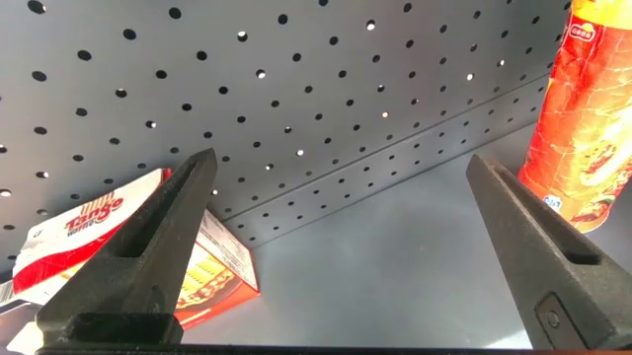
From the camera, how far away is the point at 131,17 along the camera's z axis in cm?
15.4

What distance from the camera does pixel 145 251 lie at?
8.0 centimetres

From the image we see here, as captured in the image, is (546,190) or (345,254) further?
(345,254)

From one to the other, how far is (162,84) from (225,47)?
4.2 cm

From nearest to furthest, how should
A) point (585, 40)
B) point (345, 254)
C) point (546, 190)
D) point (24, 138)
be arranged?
point (585, 40) → point (24, 138) → point (546, 190) → point (345, 254)

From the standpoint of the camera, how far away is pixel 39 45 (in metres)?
0.150

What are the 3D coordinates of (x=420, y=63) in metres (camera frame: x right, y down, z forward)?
(0.074, -0.084, 0.228)

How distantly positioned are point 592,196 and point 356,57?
0.182m

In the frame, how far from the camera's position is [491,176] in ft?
0.360

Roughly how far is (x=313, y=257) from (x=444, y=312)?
0.117 meters

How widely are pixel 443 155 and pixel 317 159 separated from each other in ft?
0.434

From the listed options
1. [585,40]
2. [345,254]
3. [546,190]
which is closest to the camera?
[585,40]

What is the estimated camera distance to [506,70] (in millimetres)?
260

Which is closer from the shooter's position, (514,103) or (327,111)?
(327,111)

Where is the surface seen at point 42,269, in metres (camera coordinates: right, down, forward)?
(-0.156, 0.051, 0.183)

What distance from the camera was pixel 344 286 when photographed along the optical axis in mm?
273

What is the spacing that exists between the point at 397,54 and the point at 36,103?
21.2 centimetres

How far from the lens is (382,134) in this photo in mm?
266

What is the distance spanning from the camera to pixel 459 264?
0.850 ft

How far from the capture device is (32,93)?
163 millimetres

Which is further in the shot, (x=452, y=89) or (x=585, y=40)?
(x=452, y=89)

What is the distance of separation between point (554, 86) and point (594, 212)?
11.6 cm

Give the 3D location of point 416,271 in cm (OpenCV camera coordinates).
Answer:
(8.3, 7.4, 26.5)
